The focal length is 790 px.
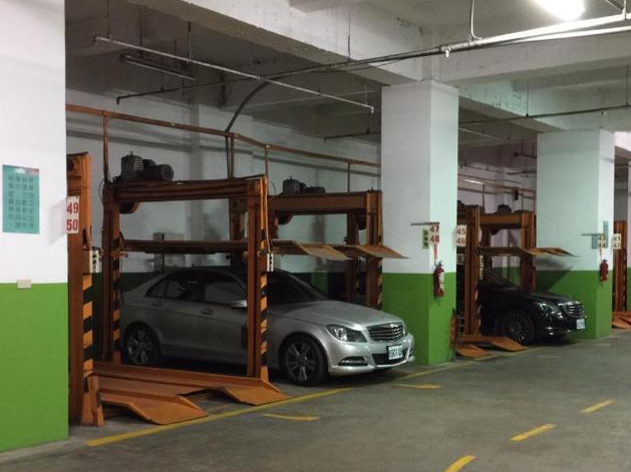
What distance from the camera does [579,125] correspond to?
15.8 meters

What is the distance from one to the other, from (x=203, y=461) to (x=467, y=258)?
8.61 meters

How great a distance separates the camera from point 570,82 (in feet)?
46.1

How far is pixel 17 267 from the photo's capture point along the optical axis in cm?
621

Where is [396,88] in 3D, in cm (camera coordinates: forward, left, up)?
(1172, -118, 213)

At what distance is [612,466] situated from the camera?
5871 mm

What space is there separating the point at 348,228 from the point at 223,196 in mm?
4175

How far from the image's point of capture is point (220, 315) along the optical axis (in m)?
9.75

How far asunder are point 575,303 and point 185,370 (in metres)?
7.79

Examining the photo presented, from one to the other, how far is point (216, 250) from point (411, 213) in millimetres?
3065

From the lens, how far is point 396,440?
21.9 ft

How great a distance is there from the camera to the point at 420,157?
11396mm

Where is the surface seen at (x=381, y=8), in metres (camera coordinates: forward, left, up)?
(10.75, -0.87, 3.00)

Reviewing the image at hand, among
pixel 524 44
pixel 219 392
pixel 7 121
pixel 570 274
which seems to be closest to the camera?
pixel 7 121

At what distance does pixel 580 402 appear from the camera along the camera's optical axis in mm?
8507

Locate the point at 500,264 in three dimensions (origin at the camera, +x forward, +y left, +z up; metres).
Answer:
(23.72, -5.49, -0.85)

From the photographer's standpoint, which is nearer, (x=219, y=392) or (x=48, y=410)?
(x=48, y=410)

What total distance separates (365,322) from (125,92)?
6152mm

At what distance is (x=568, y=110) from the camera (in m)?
15.3

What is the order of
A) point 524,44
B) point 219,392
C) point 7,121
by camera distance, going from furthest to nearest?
point 524,44, point 219,392, point 7,121

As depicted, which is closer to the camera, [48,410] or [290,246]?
[48,410]

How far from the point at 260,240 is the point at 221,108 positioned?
599cm

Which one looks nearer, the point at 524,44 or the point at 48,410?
the point at 48,410
